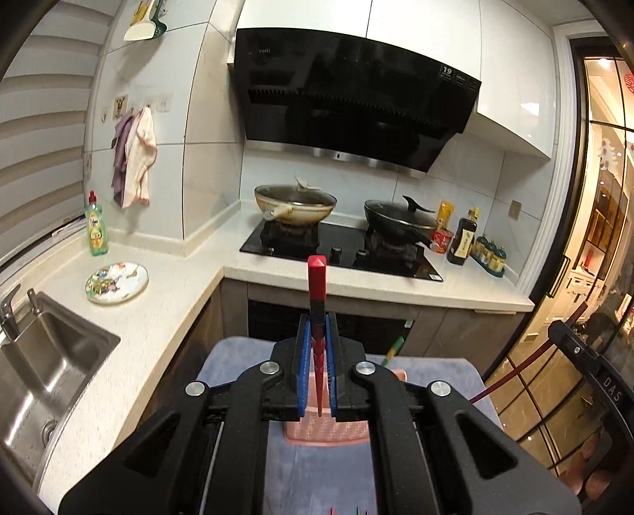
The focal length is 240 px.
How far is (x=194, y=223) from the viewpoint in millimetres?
749

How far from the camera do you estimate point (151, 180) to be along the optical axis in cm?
59.8

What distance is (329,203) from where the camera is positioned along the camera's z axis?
34.92 inches

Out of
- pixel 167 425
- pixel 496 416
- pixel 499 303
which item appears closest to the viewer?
pixel 167 425

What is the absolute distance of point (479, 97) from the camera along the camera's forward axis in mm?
609

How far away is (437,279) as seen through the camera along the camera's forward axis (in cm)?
83.7

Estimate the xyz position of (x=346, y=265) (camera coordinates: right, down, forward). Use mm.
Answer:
(98, 29, 836)

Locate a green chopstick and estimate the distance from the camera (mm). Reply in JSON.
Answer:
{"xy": [392, 351], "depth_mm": 331}

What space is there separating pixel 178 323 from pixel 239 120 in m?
0.901

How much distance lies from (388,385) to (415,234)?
813 mm

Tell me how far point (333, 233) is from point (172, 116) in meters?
0.799

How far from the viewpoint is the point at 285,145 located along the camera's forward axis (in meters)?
1.041

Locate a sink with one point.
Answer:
(44,365)

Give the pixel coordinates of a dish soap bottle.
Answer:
(96, 230)

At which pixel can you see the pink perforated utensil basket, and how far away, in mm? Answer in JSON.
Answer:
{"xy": [325, 430], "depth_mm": 305}

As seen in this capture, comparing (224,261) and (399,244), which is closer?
(224,261)

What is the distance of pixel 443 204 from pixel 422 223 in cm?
45.9

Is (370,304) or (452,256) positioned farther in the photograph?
(452,256)

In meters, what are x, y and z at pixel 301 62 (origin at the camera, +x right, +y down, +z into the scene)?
(-0.055, -0.655, 0.629)

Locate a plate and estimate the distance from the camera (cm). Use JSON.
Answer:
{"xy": [117, 277], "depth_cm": 51.0}

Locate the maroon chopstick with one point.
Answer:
(527, 363)

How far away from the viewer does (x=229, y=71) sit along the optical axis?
657 mm

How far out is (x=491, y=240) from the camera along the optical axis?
3.579ft
